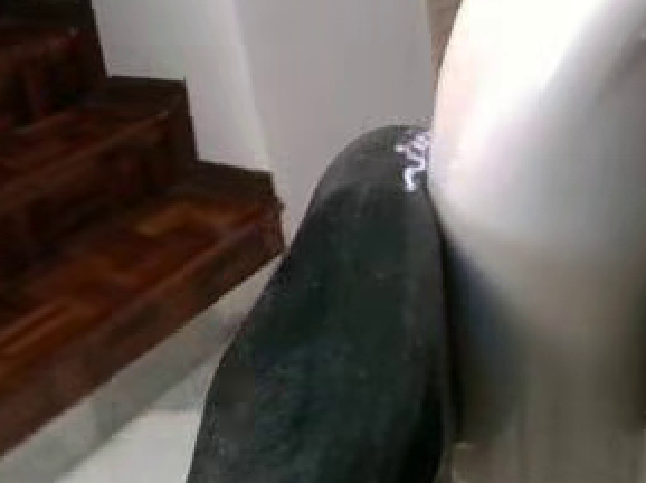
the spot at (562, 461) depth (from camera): 0.085 meters
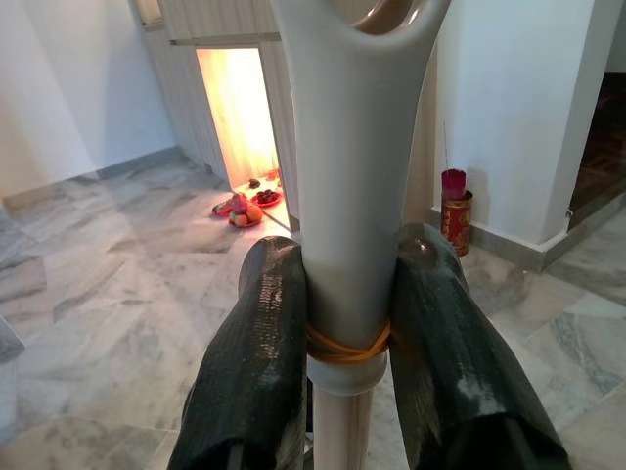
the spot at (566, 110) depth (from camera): 1.026 meters
